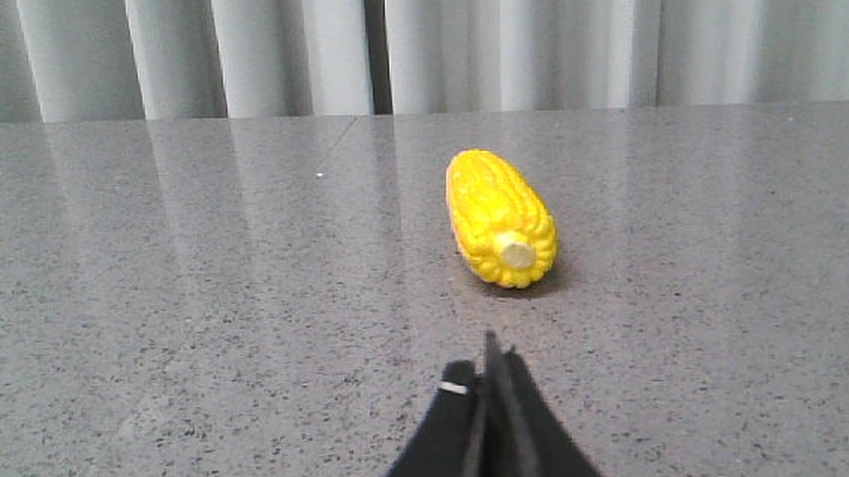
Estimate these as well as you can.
[request] Where in the image can you see the corn?
[reply] x=500, y=214
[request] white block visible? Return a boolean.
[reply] False
